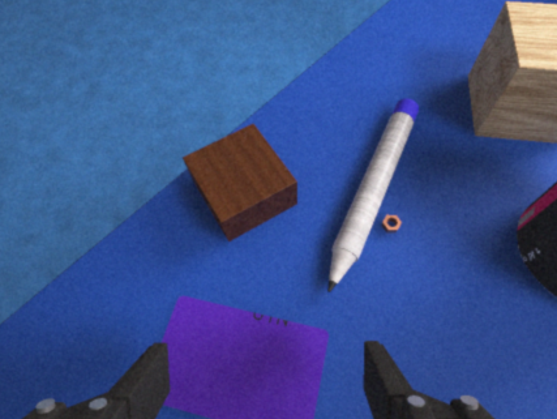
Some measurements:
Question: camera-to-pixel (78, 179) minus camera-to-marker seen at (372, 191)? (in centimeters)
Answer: 108.1 centimeters

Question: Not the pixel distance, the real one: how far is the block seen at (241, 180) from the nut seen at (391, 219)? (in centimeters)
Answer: 9.4 centimeters

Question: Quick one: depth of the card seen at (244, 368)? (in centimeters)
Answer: 19.0 centimeters

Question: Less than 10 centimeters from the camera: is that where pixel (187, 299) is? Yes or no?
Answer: no

